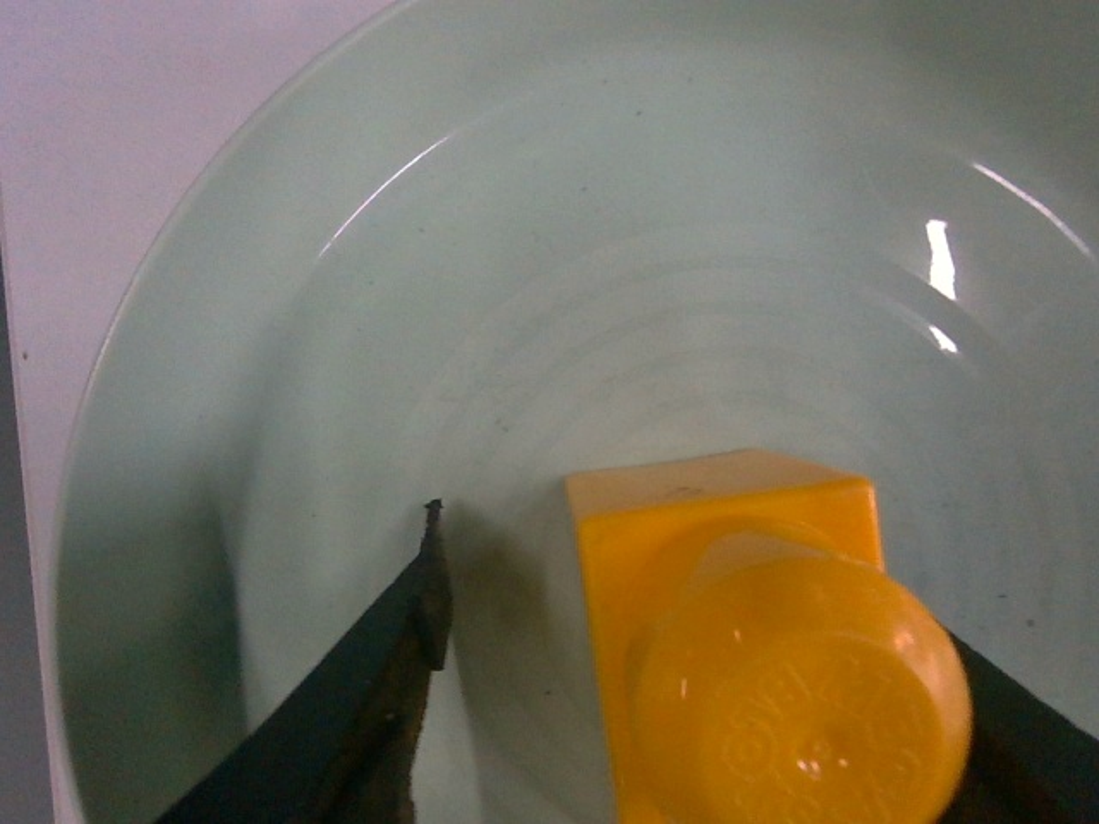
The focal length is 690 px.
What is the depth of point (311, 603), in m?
0.104
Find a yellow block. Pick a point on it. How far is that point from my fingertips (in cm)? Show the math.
Where the fingertips would meet: at (625, 585), depth ≈ 10.0 cm
Yellow block: at (780, 685), depth ≈ 5.8 cm
Ahead = object depth − fingertip depth = 5.8 − 10.0 = -4.2 cm
Right of the fingertips ≈ 1.0 cm
Down from the fingertips ≈ -0.1 cm
Straight-line distance = √(ahead² + right² + down²) = √((-4.2)² + 1.0² + (-0.1)²) = 4.3 cm
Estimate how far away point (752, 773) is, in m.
0.060
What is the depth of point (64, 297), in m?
0.108
